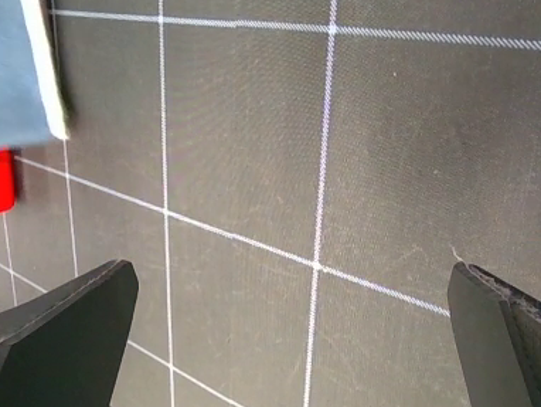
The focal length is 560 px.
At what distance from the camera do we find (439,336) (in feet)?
0.762

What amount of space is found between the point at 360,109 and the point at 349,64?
0.019 metres

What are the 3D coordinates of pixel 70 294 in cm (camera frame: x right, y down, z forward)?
(-4.0, 1.8, 11.3)

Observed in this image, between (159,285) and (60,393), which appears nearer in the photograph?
(60,393)

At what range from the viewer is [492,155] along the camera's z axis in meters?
0.200

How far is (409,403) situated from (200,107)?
0.588ft

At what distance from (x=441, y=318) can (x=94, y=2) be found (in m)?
0.261

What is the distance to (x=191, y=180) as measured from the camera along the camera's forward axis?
12.26 inches

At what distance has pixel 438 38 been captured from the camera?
0.665ft

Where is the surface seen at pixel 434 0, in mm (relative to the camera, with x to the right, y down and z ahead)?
(60, -74, 200)

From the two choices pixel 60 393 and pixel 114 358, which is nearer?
pixel 60 393

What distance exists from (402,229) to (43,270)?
328 mm

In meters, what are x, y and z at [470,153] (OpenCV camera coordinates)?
(0.075, -0.019, 0.205)

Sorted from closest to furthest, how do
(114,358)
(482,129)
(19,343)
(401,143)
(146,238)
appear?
(19,343) < (114,358) < (482,129) < (401,143) < (146,238)

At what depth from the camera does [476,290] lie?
0.423 feet

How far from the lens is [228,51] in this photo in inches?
10.69

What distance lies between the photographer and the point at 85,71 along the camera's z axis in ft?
1.154

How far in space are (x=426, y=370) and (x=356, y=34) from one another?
0.147m

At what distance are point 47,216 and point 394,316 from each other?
0.293m

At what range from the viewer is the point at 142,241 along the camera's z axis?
1.167 ft

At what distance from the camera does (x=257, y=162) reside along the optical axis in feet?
0.907

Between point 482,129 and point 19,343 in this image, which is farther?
point 482,129

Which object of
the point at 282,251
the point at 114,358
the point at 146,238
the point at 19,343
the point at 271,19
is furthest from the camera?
the point at 146,238
